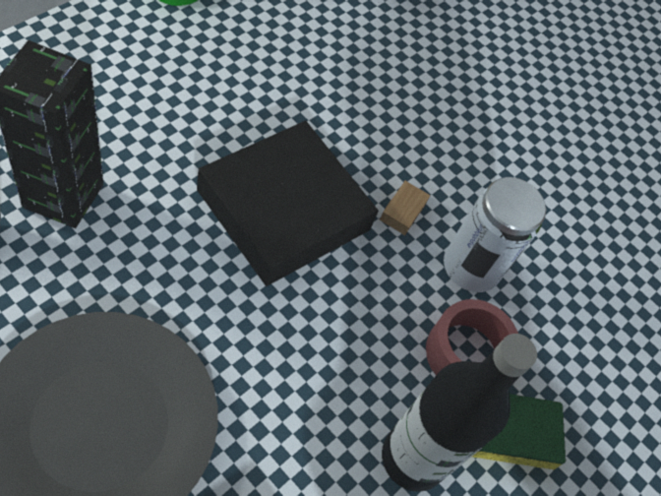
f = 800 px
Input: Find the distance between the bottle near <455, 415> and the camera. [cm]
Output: Roughly 69 cm.
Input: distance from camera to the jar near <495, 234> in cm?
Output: Roughly 89 cm.
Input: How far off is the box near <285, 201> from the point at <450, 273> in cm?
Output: Roughly 22 cm.
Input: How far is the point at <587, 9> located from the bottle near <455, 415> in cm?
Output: Roughly 89 cm.
